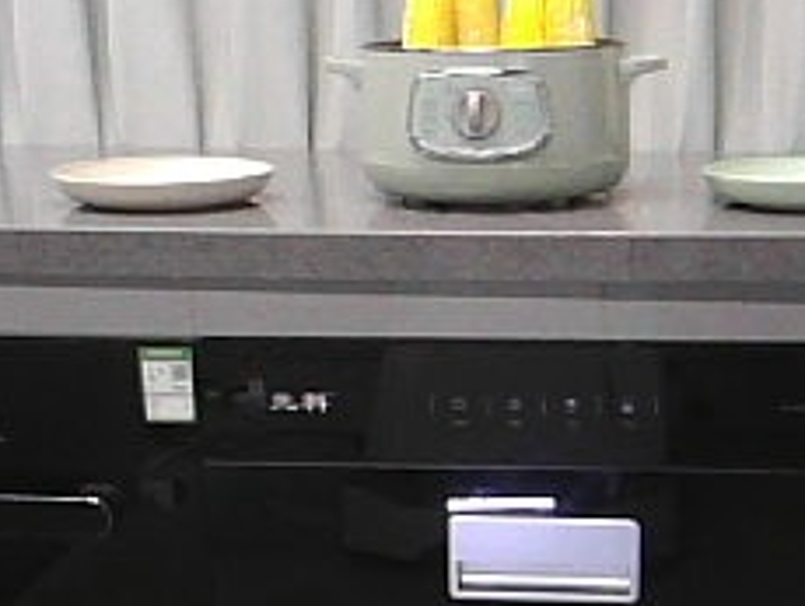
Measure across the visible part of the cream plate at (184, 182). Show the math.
True size ~ 17.7 cm
Edge pixels: (57, 182), (264, 182)
Size in the image = 264 - 57 = 207 px
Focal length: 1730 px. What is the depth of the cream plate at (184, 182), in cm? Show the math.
Depth = focal length * true size / size in the image = 1730 * 17.7 / 207 = 147.9 cm
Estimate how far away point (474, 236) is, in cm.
139.1
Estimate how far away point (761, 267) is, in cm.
137.5
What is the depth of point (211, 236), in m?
1.410
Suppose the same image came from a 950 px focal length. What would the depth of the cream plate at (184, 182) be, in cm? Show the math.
Depth = focal length * true size / size in the image = 950 * 17.7 / 207 = 81.2 cm
